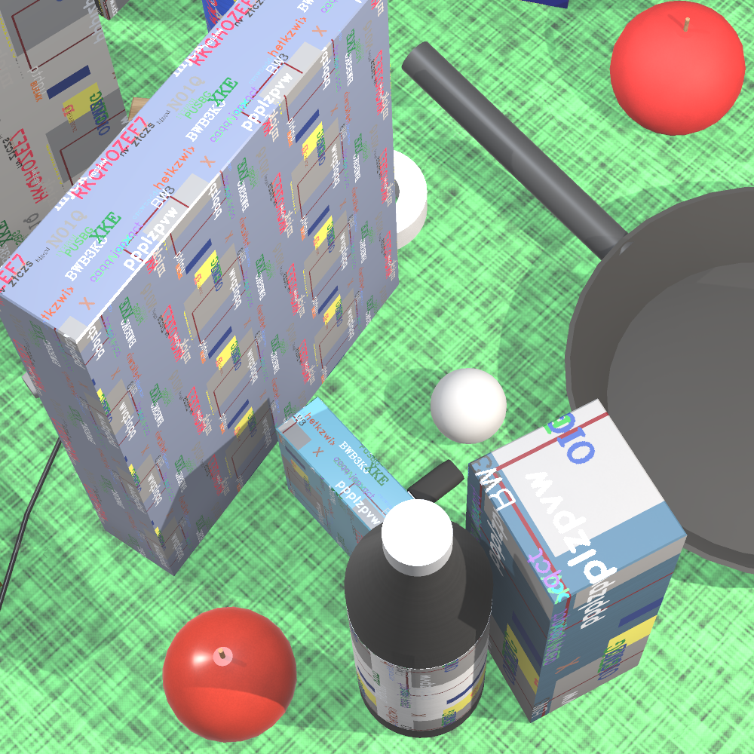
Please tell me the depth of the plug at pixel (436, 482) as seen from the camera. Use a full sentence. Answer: The image puts the plug at pixel (436, 482) at a depth of 93.4 centimetres.
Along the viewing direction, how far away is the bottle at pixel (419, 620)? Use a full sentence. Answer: From the lens, the bottle at pixel (419, 620) is about 73.3 centimetres away.
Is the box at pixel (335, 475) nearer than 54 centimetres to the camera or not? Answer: No
